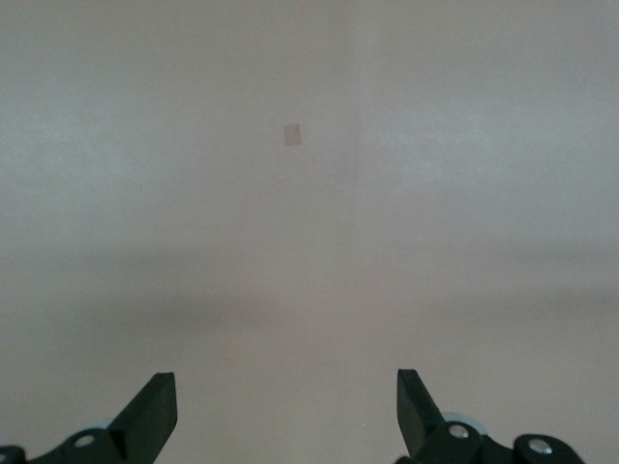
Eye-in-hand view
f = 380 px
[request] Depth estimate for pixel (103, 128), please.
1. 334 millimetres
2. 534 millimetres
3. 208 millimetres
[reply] 2. 534 millimetres
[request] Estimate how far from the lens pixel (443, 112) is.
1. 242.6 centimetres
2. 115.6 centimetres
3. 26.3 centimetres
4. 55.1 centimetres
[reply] 4. 55.1 centimetres
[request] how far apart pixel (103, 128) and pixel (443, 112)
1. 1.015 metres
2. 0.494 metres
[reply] 2. 0.494 metres
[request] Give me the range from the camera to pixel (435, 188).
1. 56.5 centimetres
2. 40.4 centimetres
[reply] 1. 56.5 centimetres
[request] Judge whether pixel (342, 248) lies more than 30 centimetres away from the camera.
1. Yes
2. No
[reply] 1. Yes
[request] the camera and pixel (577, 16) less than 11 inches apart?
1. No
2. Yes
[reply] 1. No
